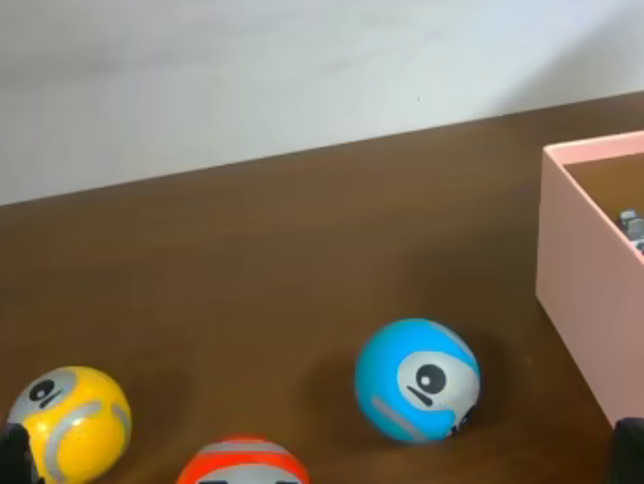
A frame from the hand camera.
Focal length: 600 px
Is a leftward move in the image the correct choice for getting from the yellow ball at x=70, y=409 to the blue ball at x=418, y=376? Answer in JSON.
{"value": "no"}
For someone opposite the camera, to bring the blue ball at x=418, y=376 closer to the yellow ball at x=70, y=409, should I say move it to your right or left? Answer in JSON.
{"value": "right"}
